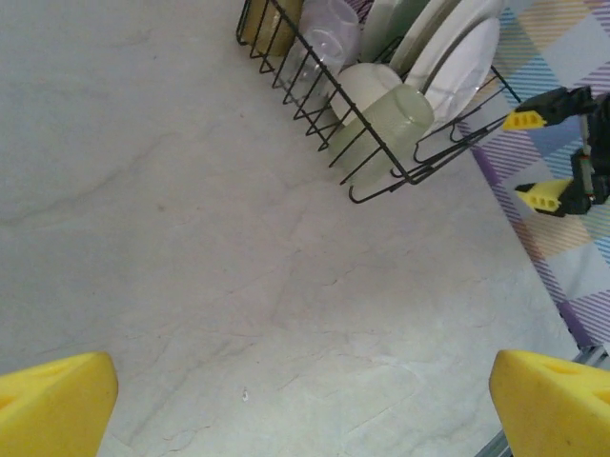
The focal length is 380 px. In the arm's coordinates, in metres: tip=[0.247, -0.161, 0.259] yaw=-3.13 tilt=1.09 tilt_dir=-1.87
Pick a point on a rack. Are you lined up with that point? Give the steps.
Rack: at (380, 162)
Going straight down, the gripper lands at: (133, 427)
Gap right in the image ≈ 0.204 m
Gap up in the image ≈ 0.280 m
Image right, in the arm's axes = (cos(yaw), sin(yaw)) = (cos(-3.13), sin(-3.13)) = (-1.000, -0.012)
Image up, in the arm's axes = (-sin(yaw), cos(yaw)) = (0.012, -1.000)
Move = gap right × image right + gap up × image up = 0.204 × (-1.000, -0.012) + 0.280 × (0.012, -1.000) = (-0.201, -0.282) m
New position = tip + move = (0.247, -0.161) + (-0.201, -0.282) = (0.046, -0.443) m
Length of the move = √((-0.201)² + (-0.282)²) = 0.346 m
Lined up (within 0.02 m)? 0.346 ≥ 0.02, so no
